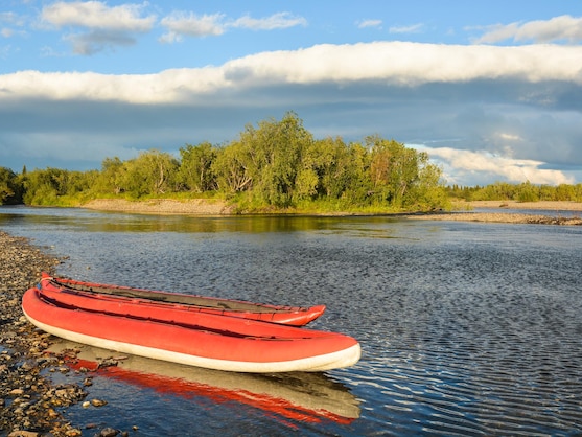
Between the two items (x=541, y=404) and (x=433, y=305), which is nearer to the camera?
(x=541, y=404)

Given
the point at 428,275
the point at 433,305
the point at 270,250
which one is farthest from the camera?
the point at 270,250

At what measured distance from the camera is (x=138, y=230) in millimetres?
66217

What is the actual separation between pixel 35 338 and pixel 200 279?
12803 millimetres

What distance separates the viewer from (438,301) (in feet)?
80.0

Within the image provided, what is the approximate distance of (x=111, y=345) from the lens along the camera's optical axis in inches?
619

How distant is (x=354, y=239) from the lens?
2195 inches

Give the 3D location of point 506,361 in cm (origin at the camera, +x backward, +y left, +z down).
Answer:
(-1551, -648, 430)

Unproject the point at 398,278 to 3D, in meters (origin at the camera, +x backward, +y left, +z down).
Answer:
(-31.13, -6.48, 3.62)

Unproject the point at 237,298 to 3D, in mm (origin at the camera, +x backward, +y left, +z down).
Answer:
(-24593, 2519, 3788)

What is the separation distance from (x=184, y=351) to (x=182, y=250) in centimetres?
3044

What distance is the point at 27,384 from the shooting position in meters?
12.8

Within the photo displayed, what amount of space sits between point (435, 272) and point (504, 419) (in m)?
22.7

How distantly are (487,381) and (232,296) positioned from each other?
13826 millimetres

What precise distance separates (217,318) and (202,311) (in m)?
1.26

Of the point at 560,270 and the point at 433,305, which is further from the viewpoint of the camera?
the point at 560,270

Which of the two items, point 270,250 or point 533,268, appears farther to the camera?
point 270,250

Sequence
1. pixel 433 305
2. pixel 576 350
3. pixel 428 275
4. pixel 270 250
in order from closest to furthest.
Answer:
pixel 576 350
pixel 433 305
pixel 428 275
pixel 270 250

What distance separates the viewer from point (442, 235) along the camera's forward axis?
6226 centimetres

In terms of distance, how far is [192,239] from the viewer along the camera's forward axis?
53713mm

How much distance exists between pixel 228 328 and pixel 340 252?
3001 cm

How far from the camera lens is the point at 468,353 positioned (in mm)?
16187

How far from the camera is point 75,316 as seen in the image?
54.5 feet
